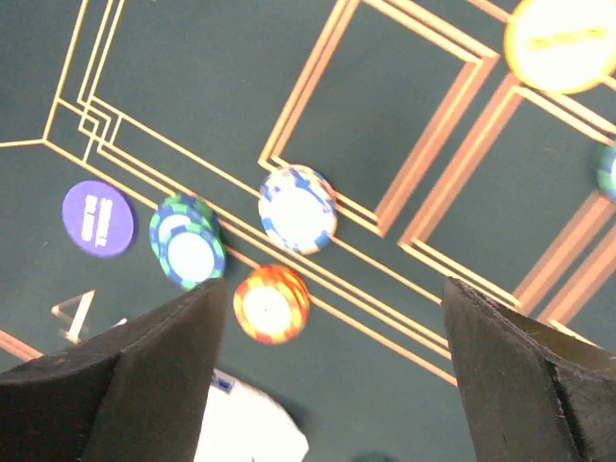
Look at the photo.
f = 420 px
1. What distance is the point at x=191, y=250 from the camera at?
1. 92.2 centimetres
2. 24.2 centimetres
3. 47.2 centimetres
2. 24.2 centimetres
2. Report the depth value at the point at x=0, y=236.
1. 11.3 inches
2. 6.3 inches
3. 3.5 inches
1. 11.3 inches
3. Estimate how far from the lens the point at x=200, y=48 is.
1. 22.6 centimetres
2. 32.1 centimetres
1. 22.6 centimetres
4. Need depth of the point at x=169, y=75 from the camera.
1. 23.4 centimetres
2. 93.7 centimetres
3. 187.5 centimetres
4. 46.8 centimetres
1. 23.4 centimetres
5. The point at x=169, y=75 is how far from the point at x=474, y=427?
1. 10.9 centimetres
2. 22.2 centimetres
2. 22.2 centimetres
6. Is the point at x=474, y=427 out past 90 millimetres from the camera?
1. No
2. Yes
2. Yes
